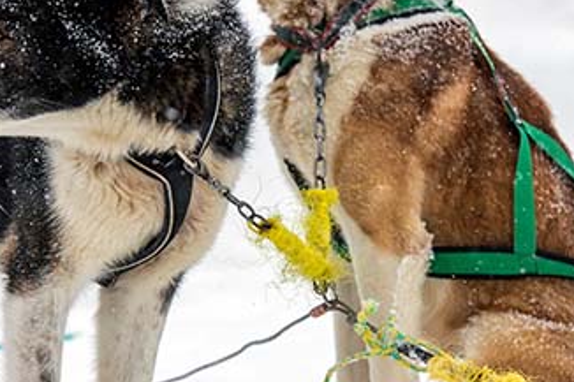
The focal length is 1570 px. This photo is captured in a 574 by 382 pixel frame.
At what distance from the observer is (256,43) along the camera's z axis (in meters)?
3.56

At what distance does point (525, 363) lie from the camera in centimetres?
348

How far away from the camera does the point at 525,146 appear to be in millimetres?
3625

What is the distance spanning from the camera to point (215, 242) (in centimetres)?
340

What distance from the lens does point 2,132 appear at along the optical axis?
308 cm

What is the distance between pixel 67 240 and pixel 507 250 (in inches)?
40.6

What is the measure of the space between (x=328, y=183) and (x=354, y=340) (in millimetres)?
446

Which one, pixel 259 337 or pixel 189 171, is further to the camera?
pixel 259 337

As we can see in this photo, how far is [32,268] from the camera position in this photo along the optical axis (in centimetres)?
319

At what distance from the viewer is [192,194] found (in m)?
3.24

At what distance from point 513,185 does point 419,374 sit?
1.58ft

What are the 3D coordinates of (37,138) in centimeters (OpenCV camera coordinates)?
(-51, -11, 323)

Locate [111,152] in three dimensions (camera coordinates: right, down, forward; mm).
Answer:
(-354, -79, 3173)

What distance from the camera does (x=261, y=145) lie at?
7229 mm

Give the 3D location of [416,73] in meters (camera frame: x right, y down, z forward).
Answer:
(0.29, -0.27, 3.61)

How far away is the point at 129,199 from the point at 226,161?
259mm

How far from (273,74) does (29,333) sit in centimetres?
96

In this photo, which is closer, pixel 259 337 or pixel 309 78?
pixel 309 78

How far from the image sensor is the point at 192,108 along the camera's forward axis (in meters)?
3.24

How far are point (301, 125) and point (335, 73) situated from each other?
14 centimetres

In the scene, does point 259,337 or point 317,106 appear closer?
point 317,106
